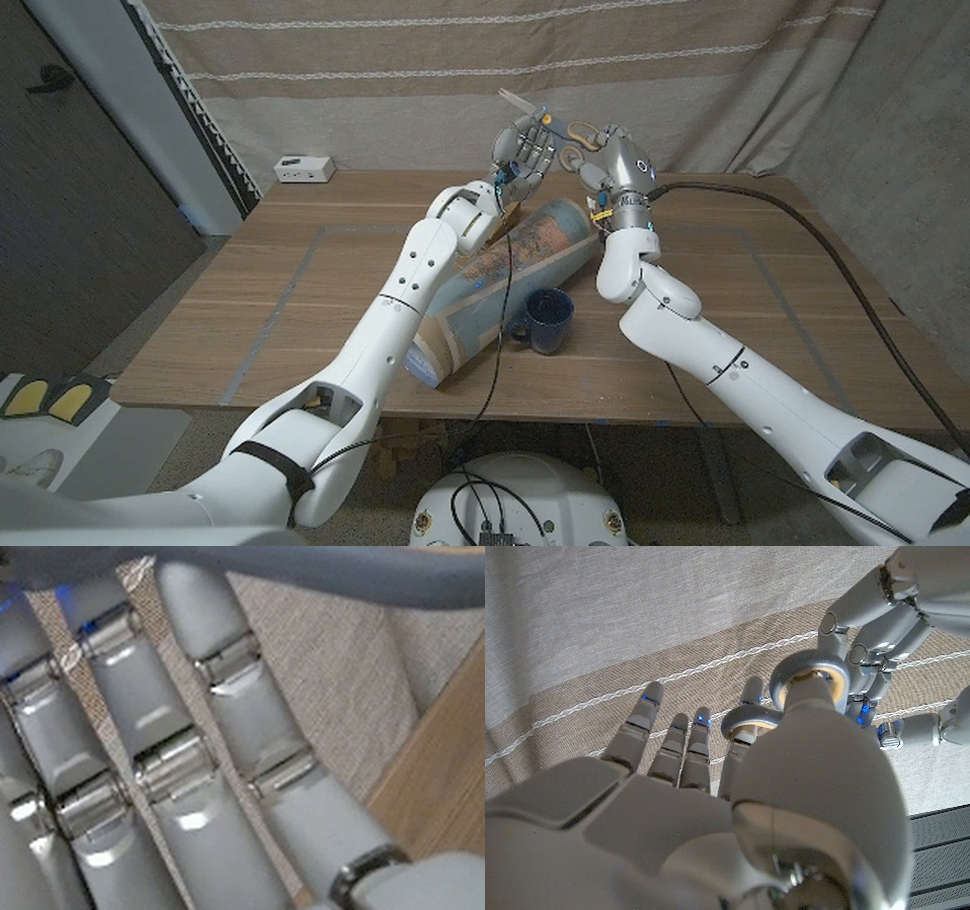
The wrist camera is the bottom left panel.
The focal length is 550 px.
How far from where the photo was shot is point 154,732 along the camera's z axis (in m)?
0.100

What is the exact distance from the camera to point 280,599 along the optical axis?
57.9cm

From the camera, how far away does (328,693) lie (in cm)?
59.5

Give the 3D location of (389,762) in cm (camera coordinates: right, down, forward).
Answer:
(14.1, 3.6, 62.6)

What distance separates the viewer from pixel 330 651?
0.602 metres

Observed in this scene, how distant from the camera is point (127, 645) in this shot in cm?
10.2

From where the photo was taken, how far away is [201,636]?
0.105 metres

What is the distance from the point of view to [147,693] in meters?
0.102

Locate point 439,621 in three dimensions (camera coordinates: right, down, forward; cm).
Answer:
(20.8, -10.5, 72.4)

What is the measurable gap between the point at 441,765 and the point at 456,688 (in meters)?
0.119

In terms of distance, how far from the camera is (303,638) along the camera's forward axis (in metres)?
0.587

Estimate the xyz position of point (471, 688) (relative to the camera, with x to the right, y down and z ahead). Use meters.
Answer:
(0.215, -0.031, 0.640)

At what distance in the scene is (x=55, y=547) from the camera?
9.7 cm
